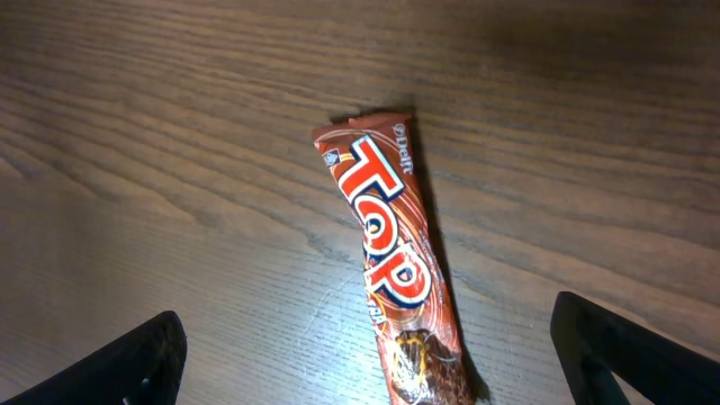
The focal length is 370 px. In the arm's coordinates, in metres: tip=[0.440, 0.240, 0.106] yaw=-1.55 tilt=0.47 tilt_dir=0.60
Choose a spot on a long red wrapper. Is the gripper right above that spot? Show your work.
Long red wrapper: pixel (363, 145)
Spot straight below the gripper: (407, 263)
Offset right in the picture ≈ -0.022 m
Offset up in the picture ≈ 0.058 m
Picture right, in the arm's axes = (cos(yaw), sin(yaw)) = (cos(-1.55), sin(-1.55)) = (0.021, -1.000)
Picture up, in the arm's axes = (-sin(yaw), cos(yaw)) = (1.000, 0.021)
Move = offset right · picture right + offset up · picture up = -0.022 · (0.021, -1.000) + 0.058 · (1.000, 0.021) = (0.058, 0.023) m
Target = tip + move = (0.440, 0.240) + (0.058, 0.023) = (0.498, 0.263) m
Length of the move = √(0.058² + 0.023²) = 0.062 m
Lined up (within 0.02 m)? 0.062 ≥ 0.02, so no
